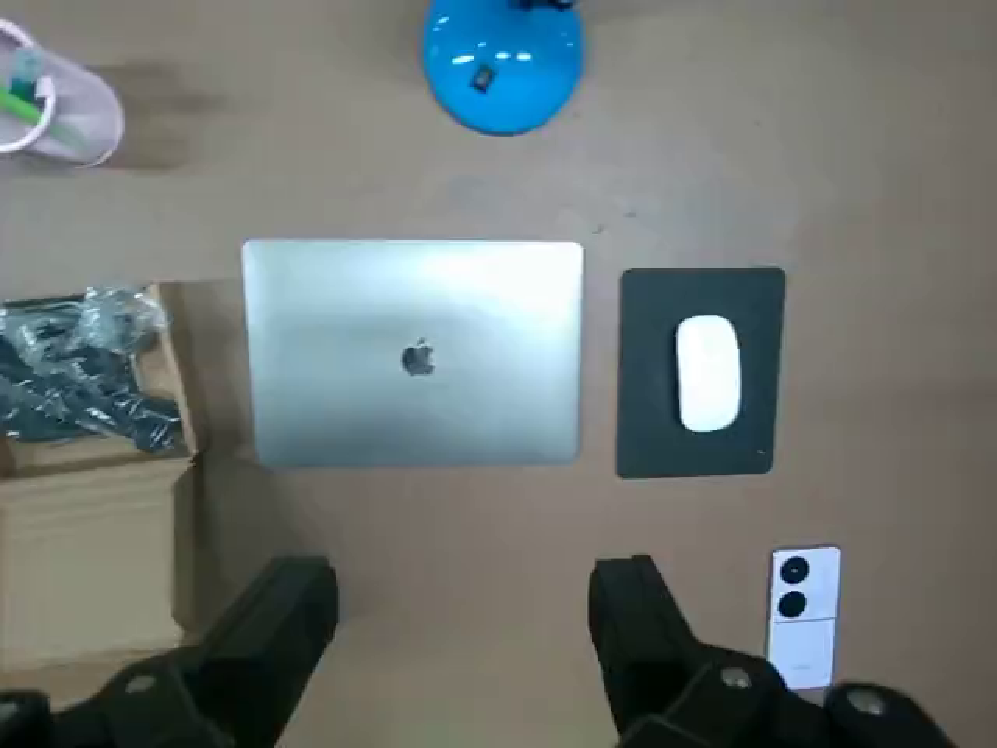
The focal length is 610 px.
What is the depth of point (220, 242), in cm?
53.8
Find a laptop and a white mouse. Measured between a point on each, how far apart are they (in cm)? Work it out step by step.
Laptop: pixel (415, 354), depth ≈ 56.6 cm
White mouse: pixel (706, 370), depth ≈ 56.6 cm
Offset across the image ≈ 27.4 cm
Depth offset = 56.6 − 56.6 = 0.0 cm
Total distance = √(offset across the image² + depth offset²) = √(27.4² + 0.0²) = 27.4 cm
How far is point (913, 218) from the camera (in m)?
0.58
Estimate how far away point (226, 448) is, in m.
0.57
